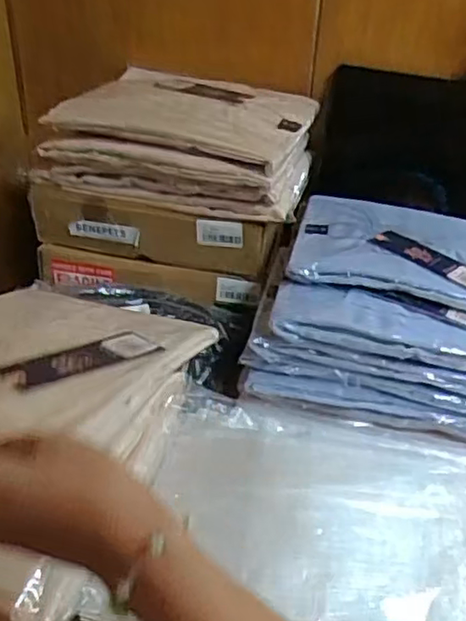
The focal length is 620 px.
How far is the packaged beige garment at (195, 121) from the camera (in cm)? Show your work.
Opposite edges: (61, 101), (296, 144)
Real span ~ 27.2 cm
Apparent span = sqrt((296 - 61)**2 + (144 - 101)**2) = 239 px
Distance from the camera = focal length * real span / apparent span = 620 * 27.2 / 239 = 70.6 cm
